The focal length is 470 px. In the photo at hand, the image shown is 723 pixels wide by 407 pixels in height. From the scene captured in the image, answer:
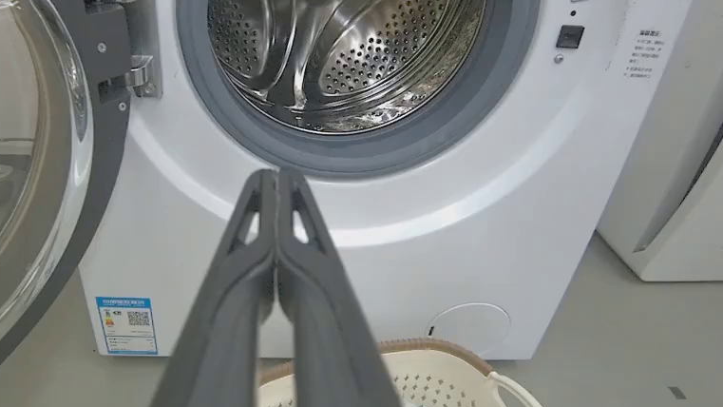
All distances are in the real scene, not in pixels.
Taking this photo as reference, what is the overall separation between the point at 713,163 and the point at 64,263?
2.969ft

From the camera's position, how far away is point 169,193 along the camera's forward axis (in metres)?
0.471

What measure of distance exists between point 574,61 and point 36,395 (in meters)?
0.760

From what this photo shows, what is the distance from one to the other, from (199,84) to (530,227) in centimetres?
40.3

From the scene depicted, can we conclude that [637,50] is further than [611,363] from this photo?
No

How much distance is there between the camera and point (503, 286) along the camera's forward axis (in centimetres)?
62.4

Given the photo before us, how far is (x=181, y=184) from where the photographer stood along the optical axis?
1.556 ft

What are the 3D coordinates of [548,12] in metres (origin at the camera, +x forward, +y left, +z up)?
(0.447, -0.174, 0.179)

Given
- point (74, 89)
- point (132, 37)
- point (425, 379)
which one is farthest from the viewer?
point (425, 379)

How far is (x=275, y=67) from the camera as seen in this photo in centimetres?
80.5

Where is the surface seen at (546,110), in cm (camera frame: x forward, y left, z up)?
(50.8, -18.9, 9.7)

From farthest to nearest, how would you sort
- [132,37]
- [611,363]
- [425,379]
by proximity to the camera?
[611,363]
[425,379]
[132,37]

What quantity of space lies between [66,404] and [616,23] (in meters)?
0.767

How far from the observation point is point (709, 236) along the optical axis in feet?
2.854

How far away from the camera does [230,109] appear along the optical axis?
1.476 feet

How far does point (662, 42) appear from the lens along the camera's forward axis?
1.512 ft

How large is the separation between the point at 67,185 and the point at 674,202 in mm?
923

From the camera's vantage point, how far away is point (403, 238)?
554 millimetres

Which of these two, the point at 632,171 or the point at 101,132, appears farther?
the point at 632,171

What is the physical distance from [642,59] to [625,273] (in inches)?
23.81

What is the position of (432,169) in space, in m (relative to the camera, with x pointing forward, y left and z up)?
(0.528, -0.075, 0.037)

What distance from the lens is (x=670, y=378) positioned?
76.9cm

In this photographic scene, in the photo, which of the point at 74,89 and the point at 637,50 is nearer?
the point at 74,89
